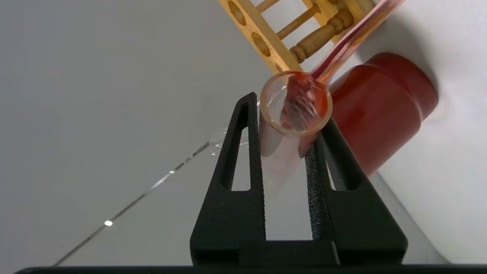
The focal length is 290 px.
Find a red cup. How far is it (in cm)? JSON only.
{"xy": [384, 93], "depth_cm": 21.8}
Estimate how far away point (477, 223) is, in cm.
30.5
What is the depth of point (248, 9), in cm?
20.5
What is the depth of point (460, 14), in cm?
16.5
